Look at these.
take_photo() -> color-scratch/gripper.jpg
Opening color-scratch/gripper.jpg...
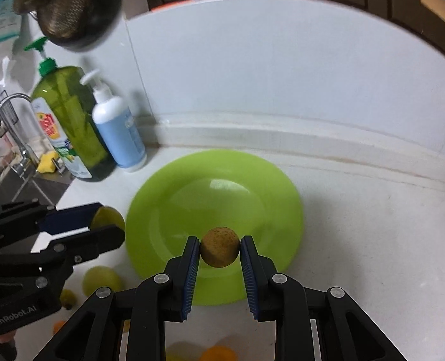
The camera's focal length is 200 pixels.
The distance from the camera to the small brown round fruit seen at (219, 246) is 113 mm.
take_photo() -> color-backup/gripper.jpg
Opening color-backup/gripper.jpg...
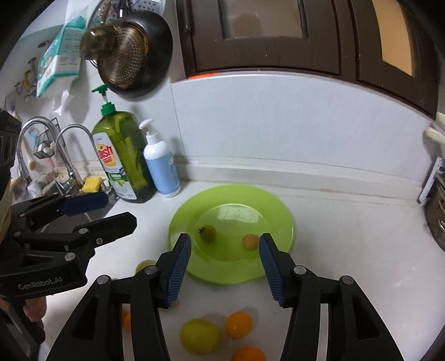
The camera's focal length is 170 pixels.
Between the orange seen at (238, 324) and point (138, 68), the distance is 458 mm.
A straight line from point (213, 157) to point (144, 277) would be 356 mm long.
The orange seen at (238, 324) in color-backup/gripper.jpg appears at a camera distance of 158 mm.
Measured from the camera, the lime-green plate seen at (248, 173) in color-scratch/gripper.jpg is 272 mm away.
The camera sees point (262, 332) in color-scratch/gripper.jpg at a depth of 146 mm.
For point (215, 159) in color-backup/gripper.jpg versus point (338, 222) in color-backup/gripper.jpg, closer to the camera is point (338, 222) in color-backup/gripper.jpg.
